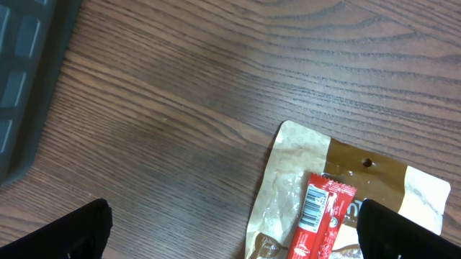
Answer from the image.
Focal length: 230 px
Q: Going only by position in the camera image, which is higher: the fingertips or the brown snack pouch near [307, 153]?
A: The brown snack pouch near [307, 153] is higher in the camera image.
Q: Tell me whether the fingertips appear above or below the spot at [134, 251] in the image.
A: The fingertips appear above the spot at [134, 251] in the image.
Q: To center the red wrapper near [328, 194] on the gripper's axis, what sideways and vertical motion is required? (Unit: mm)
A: It's 72 mm to the right and 46 mm down.
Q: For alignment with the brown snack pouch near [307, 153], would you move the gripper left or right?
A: It's right for the brown snack pouch near [307, 153].
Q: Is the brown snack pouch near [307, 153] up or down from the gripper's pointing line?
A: The gripper should go down.
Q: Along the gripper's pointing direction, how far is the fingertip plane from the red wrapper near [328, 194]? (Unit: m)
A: 0.063 m ahead.
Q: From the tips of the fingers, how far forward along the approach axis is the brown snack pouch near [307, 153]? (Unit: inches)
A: About 3.7 in along the axis.
